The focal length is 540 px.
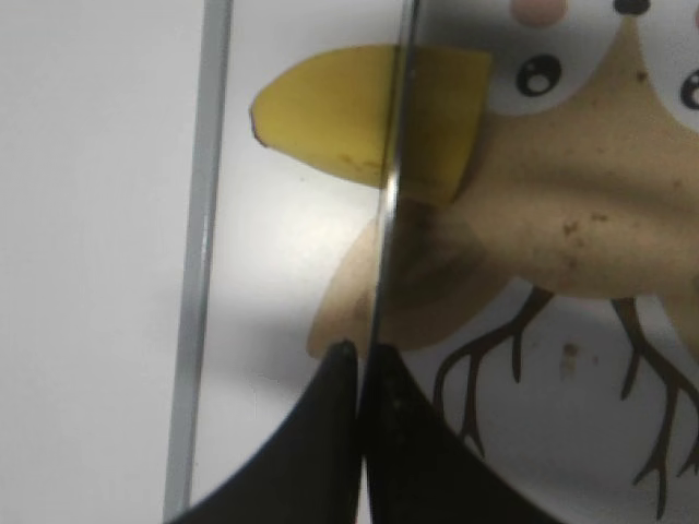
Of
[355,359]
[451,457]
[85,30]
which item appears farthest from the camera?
[85,30]

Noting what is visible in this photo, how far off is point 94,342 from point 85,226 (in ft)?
0.117

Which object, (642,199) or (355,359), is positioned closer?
(355,359)

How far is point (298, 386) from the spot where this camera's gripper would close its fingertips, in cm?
3.9

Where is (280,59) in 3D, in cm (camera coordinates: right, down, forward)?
(-1.9, -5.0, 14.7)

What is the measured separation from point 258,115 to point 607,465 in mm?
128

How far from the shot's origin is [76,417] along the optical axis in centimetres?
16.9

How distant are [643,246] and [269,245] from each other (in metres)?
0.098

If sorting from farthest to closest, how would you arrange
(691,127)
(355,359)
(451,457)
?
(691,127) > (355,359) > (451,457)

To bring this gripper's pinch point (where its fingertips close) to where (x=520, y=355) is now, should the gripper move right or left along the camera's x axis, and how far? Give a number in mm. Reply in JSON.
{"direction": "right", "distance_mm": 43}

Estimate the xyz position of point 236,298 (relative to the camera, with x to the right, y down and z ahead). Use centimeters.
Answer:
(-3.3, 1.6, 15.5)

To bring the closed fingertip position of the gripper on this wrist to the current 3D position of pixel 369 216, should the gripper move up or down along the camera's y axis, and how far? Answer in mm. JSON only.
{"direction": "up", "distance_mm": 43}

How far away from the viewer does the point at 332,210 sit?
14.8 centimetres

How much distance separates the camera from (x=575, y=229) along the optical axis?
0.455 feet

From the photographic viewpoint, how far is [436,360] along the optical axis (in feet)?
0.483

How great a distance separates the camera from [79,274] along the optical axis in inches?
6.48

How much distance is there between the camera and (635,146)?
135mm

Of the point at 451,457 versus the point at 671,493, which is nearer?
the point at 451,457

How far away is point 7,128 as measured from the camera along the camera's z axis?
0.164m

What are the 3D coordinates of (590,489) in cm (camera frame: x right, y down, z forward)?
(6.4, 6.5, 14.4)

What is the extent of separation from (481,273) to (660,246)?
4.4 centimetres

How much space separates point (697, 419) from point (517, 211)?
70mm

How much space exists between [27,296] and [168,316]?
46 mm

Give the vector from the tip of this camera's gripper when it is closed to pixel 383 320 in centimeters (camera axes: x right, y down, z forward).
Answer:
(0.7, -1.4, 2.8)

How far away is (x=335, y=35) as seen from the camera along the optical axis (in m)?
0.144

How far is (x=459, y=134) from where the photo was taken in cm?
11.3
